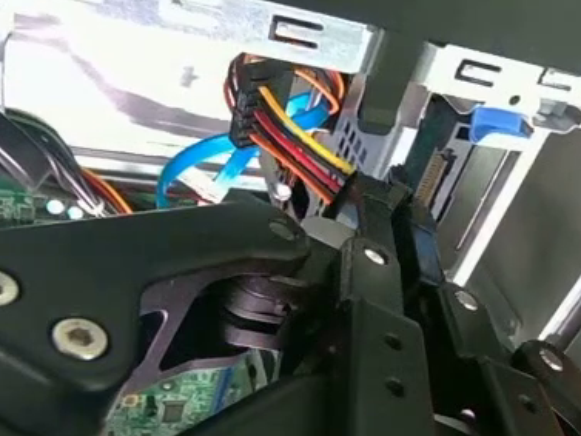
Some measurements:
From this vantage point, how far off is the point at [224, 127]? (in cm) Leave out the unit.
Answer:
33.4
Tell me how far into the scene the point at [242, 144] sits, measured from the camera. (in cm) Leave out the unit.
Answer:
17.5
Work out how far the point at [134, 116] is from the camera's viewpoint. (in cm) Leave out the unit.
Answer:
32.1
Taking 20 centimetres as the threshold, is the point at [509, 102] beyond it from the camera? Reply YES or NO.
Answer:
NO
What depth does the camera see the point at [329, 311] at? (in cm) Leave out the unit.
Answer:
11.6
